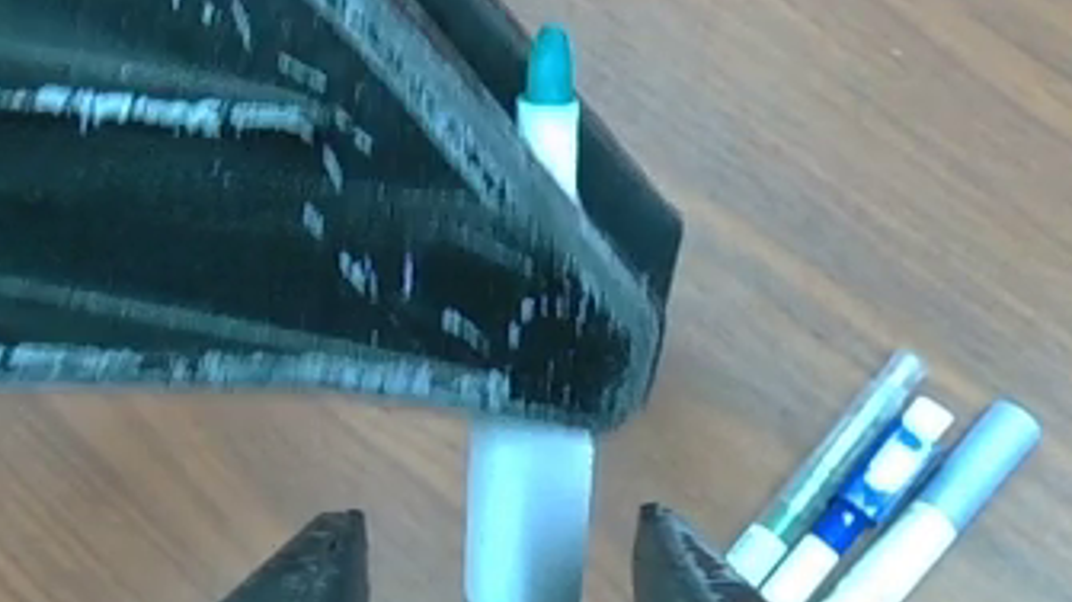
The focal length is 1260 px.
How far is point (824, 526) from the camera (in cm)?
28.5
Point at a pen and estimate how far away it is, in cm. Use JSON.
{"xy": [526, 465], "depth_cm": 12.9}
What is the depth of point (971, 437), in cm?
28.5
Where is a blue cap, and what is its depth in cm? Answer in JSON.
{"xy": [1003, 433], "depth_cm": 28.2}
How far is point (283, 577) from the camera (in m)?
0.119
